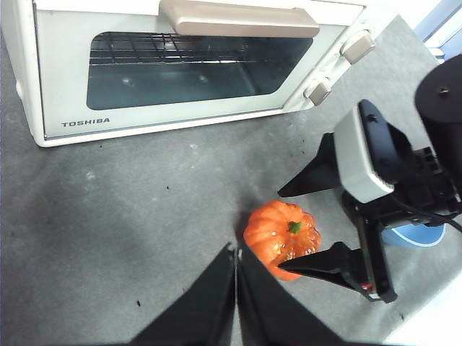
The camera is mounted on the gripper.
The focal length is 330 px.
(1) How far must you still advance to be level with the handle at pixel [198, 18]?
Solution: 12.9 centimetres
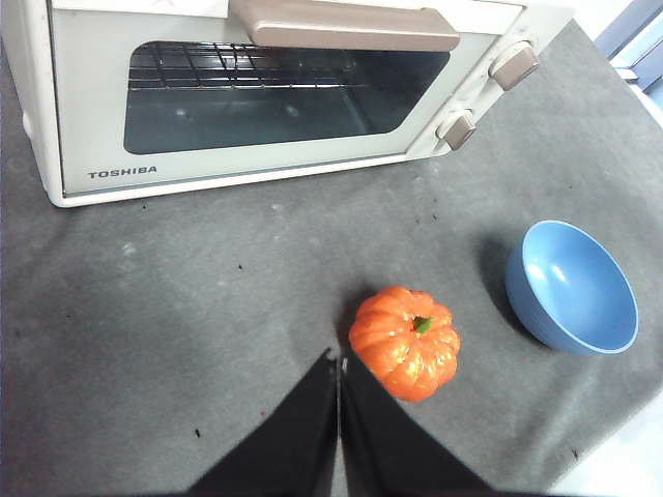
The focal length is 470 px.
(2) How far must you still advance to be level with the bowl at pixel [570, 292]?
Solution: 33.8 centimetres
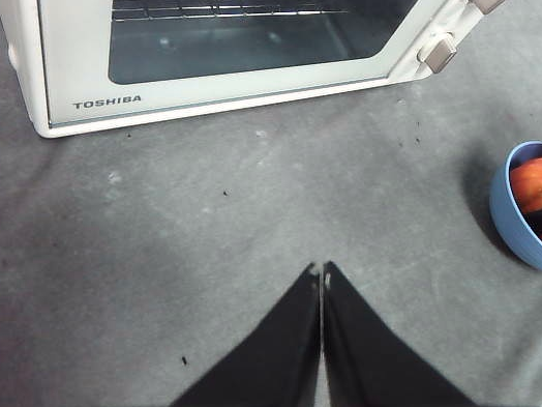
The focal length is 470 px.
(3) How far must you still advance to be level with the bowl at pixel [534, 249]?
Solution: 24.4 centimetres
